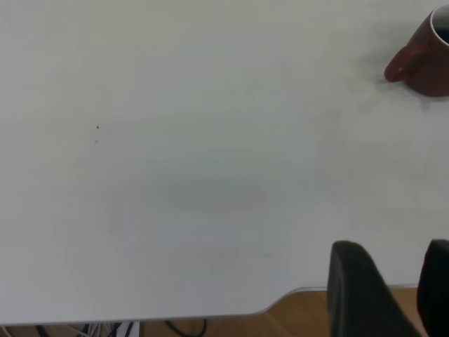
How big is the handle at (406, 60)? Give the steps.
Physical span ≈ 6.0 cm
Opposite edges: (388, 80), (422, 44)
Apparent span = √((422 - 388)² + (80 - 44)²) = 50 px
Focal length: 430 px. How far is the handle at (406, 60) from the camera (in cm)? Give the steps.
Depth = focal length · physical span / apparent span = 430 · 6.0 / 50 = 51.6 cm
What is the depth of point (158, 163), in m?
0.531
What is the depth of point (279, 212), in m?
0.505
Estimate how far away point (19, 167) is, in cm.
52.6
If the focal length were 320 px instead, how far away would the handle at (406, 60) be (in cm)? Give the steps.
Depth = focal length · physical span / apparent span = 320 · 6.0 / 50 = 38.4 cm
